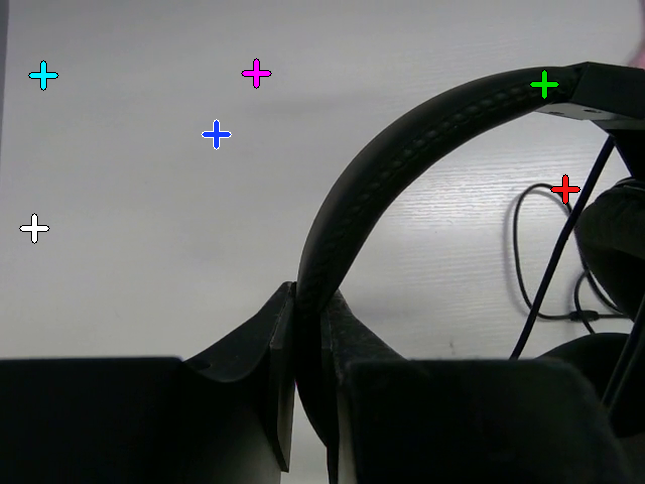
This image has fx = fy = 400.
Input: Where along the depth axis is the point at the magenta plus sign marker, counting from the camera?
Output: ~14.9 in
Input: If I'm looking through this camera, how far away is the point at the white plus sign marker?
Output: ~15.0 in
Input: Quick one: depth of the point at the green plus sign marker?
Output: ~3.9 in
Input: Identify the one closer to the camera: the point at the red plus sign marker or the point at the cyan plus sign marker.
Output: the point at the red plus sign marker
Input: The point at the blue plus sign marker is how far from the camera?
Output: ~14.8 in
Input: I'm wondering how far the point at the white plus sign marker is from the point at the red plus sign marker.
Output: ~19.5 in
